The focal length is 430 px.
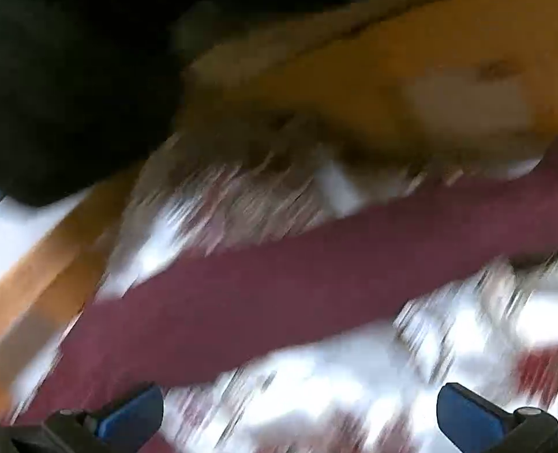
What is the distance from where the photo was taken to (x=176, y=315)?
381 millimetres

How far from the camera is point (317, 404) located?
0.27m

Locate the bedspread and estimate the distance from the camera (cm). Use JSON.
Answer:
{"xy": [353, 412], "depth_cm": 23.8}

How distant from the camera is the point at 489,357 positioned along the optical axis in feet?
0.61

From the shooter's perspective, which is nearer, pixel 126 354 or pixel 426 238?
pixel 426 238

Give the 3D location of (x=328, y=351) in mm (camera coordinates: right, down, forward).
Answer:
(35, 89, 296)

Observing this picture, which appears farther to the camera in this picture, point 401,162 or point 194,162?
point 194,162

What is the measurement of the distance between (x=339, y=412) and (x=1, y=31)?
0.37 meters

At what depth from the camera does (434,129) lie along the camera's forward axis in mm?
362

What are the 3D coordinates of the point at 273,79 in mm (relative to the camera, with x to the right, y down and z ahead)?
(-7, -167, 465)

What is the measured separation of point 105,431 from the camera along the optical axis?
86 millimetres

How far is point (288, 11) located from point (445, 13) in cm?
11.9

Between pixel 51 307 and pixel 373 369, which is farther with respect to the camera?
pixel 51 307

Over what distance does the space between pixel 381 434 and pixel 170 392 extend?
21.4 cm

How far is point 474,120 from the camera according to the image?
32.3 cm

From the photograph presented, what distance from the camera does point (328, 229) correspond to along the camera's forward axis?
36.0 centimetres

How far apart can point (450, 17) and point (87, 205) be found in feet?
1.63

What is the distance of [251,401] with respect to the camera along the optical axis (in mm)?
308
